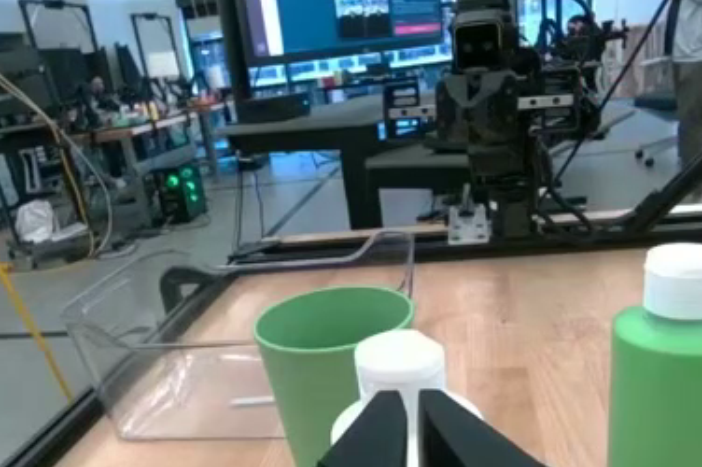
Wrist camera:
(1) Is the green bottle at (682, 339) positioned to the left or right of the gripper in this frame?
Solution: right
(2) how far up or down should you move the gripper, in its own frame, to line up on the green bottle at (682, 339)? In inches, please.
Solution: down: 1.3
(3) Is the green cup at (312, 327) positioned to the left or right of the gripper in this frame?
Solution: left
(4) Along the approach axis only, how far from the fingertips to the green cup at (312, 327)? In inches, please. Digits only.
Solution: 9.2
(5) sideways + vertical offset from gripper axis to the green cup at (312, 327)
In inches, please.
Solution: left: 1.3; down: 3.1
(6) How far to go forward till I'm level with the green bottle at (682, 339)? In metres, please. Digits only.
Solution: 0.108
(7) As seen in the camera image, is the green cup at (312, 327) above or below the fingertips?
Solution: above
